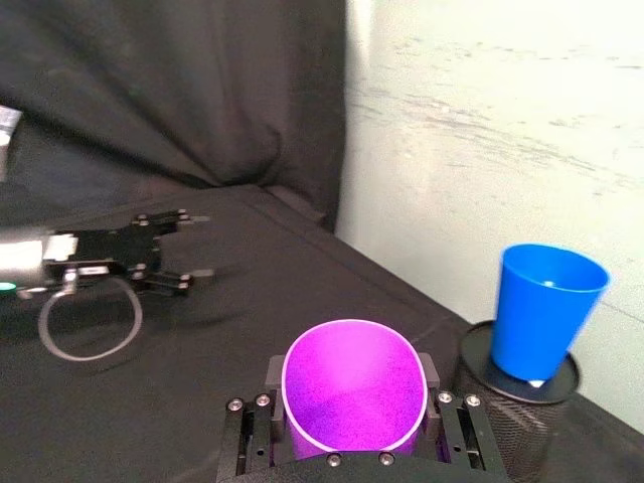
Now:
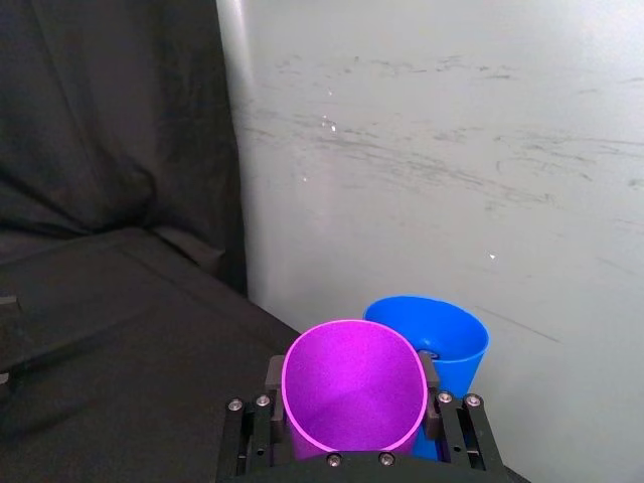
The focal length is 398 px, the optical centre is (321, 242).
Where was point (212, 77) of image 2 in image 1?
[335, 55]
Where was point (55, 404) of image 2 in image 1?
[218, 308]
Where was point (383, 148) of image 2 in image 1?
[495, 130]
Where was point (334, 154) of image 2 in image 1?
[442, 133]
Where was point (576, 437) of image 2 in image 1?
out of view
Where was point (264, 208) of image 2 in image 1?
[361, 181]
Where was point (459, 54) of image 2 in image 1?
[590, 44]
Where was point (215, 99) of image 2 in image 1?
[335, 75]
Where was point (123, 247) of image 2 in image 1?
[246, 199]
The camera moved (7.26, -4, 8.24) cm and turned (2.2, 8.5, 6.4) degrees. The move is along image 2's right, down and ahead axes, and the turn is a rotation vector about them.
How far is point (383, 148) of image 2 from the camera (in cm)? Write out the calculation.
Same point in image 1: (495, 130)
Lens distortion: small
With the camera's turn undone = (495, 130) rotated by (-2.2, -8.5, -6.4) degrees = (416, 137)
Parallax in x = 416 − 383 = 33 px
Pixels from centre = 416 − 321 = 95 px
Depth = (focal length × move right − pixels from centre × move ahead) / parallax = (398 × 7.26 − 95 × 8.24) / 33 = (2889.48 − 782.8) / 33 = 2106.68 / 33 = 63.8 cm
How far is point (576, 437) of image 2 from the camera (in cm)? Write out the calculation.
Same point in image 1: out of view, so can't triangulate
Estimated depth ≈ 54.6 cm
